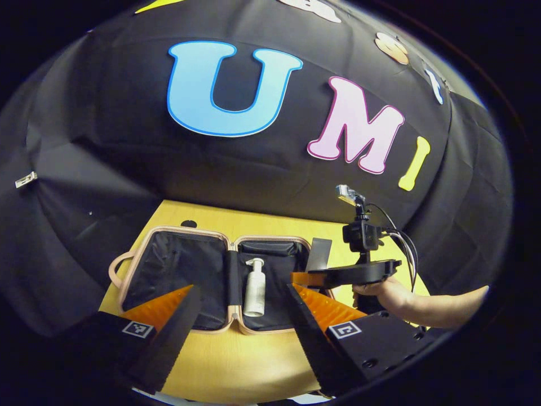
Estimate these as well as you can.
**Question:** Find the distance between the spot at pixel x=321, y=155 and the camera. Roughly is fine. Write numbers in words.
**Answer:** five hundred twelve millimetres

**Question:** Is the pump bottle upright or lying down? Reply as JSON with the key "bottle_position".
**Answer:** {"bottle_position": "lying down"}

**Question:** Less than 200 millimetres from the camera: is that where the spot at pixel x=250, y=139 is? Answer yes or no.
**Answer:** no

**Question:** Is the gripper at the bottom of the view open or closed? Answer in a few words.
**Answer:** It is open.

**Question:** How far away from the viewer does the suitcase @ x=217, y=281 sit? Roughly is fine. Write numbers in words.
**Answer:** three hundred fifty-two millimetres

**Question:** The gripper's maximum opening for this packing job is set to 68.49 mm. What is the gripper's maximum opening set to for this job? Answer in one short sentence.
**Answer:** The maximum opening is set to 68.49 mm.

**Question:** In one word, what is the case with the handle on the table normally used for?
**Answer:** Travel

